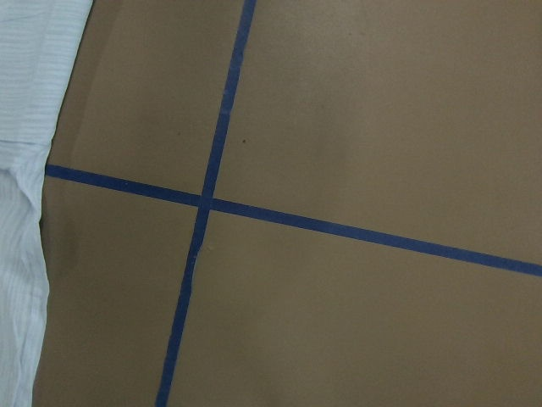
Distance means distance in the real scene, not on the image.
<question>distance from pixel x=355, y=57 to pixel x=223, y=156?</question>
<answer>about 14.1 cm</answer>
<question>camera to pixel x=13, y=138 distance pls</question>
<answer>about 31.0 cm</answer>
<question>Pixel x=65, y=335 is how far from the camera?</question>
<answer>about 32.0 cm</answer>
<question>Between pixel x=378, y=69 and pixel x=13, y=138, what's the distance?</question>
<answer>about 30.5 cm</answer>
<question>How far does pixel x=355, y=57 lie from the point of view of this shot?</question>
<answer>about 33.6 cm</answer>
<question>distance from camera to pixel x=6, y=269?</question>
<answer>about 31.2 cm</answer>
